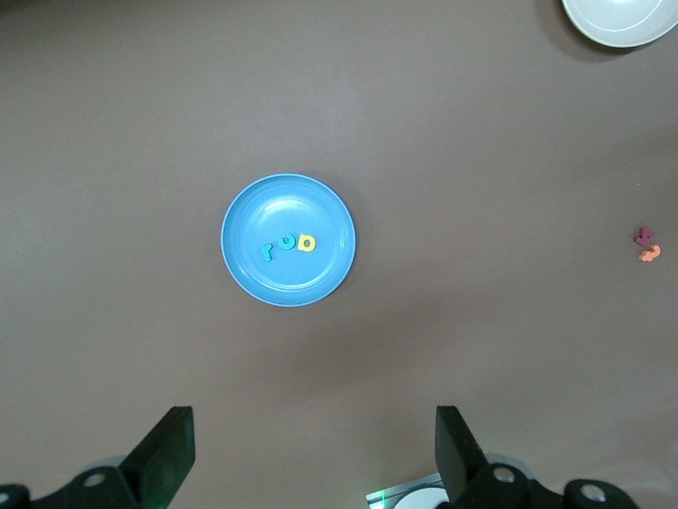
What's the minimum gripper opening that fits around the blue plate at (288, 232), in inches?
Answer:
7.8 inches.
